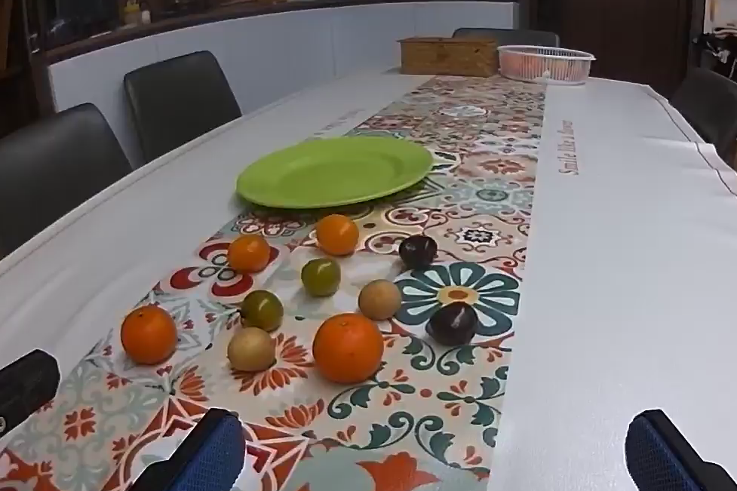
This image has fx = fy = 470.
**Is the white basket near (551, 65) positioned on the right or on the left of the wicker box near (422, 55), as seen in the image?**
Right

**Which way, up or down in the image, would the green plate near (313, 174) have to slide to end up at the orange near (346, 348)?**
Down

**Is the orange near (346, 348) located up or down from the white basket near (551, 65), as seen in the picture?**
Down

**With the gripper camera view in mind, would the orange near (346, 348) be narrower than 3 inches? Reply YES or NO.**
YES

**Could you check if the white basket near (551, 65) is to the left or right of the green plate near (313, 174) in this image?**
Right

**Does the orange near (346, 348) have to move farther from or closer to the camera to get to the wicker box near (422, 55)?**
Farther

**in the picture, is the green plate near (313, 174) down or up relative to the wicker box near (422, 55)?**
Down

**Seen from the camera, does the orange near (346, 348) have to move closer or farther to get over to the green plate near (313, 174)?**
Farther

